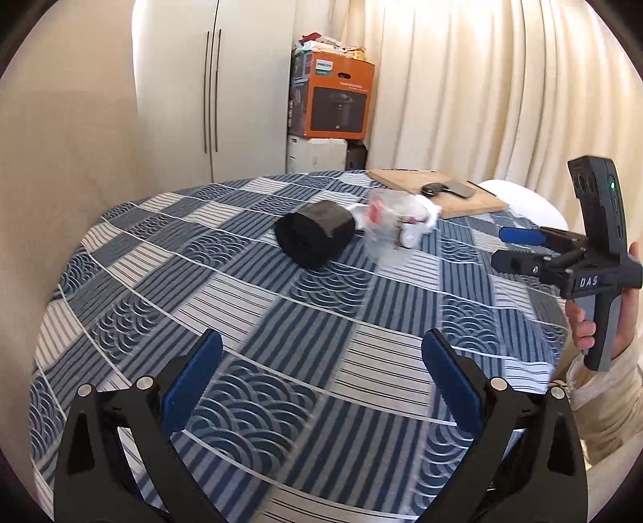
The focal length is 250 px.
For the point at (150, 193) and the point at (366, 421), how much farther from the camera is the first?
Looks like 41.6 inches.

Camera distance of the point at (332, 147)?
It's roughly 53.8 inches from the lens.

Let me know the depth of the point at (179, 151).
About 46.3 inches.

